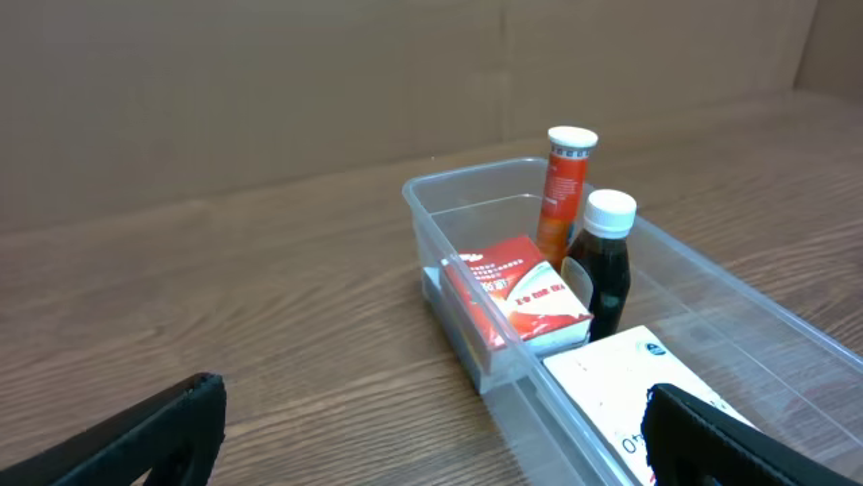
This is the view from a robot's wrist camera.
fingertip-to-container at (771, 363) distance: 23 cm
